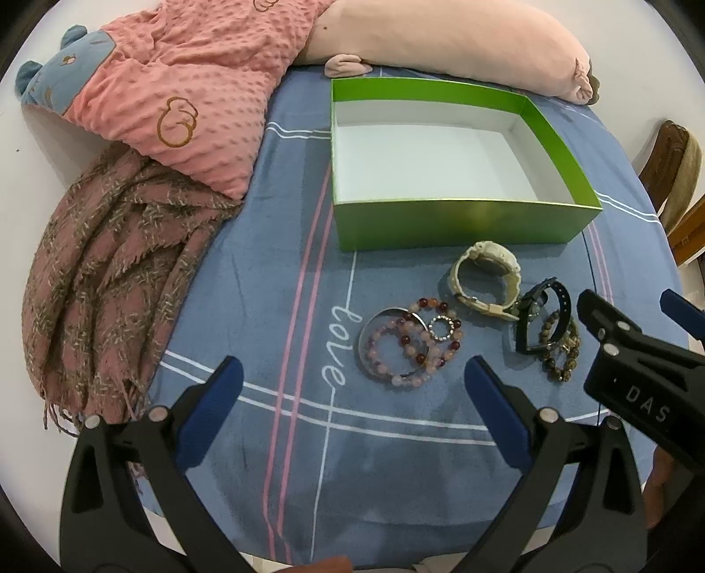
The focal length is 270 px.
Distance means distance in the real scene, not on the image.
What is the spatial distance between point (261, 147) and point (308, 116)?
94 millimetres

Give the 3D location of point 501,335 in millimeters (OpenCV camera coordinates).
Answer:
(135, 49, 215)

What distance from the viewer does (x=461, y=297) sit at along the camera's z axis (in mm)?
220

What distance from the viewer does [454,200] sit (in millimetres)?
184

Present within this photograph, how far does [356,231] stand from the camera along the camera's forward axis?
0.217 m

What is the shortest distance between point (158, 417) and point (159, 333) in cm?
19.9

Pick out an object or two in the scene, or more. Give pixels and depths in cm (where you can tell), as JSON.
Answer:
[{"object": "long pink plush", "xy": [439, 39]}, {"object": "pink dotted blanket", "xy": [190, 87], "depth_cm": 19.5}, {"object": "brown bead bracelet", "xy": [564, 347]}, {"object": "black band", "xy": [539, 320]}, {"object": "metal bangle", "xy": [404, 348]}, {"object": "fringed scarf", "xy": [102, 273]}]

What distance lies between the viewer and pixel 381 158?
11.61 inches

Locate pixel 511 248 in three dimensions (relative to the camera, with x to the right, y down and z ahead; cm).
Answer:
(16.7, -3.5, 24.8)

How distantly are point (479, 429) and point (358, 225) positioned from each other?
0.198 meters

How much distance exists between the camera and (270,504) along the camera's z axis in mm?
164

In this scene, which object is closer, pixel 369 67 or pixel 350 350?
pixel 350 350

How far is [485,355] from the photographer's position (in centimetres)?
20.9

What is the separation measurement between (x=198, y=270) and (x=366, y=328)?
18.2 centimetres

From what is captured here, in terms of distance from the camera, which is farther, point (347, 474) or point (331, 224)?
point (331, 224)

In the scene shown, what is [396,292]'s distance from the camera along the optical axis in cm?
23.5

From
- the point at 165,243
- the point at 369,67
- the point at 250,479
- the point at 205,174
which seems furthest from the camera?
the point at 369,67

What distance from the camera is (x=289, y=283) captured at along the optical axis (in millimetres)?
242
